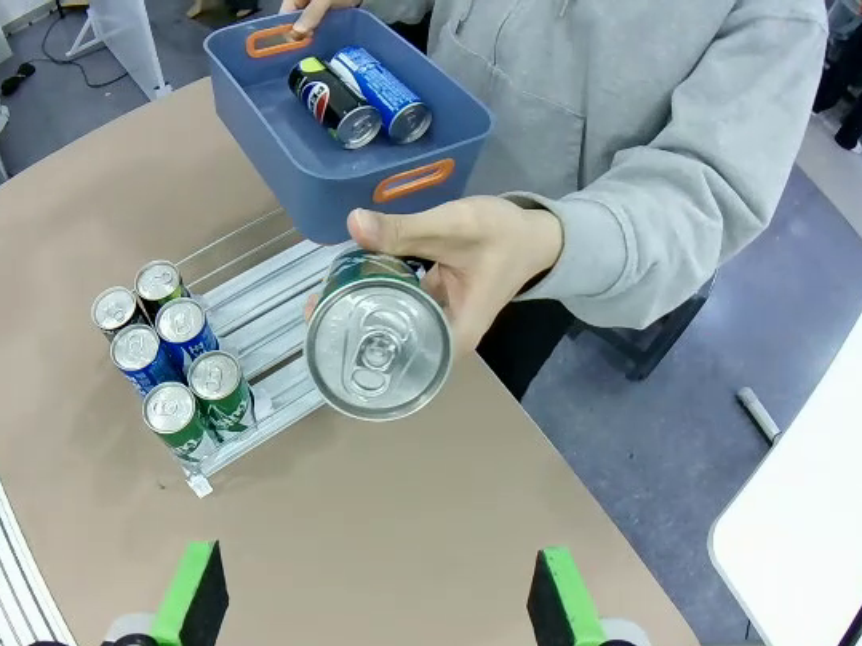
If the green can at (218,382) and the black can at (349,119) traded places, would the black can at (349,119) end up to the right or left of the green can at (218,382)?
left
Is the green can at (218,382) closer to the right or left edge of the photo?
left
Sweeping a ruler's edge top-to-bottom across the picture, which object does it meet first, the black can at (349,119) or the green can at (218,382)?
the black can
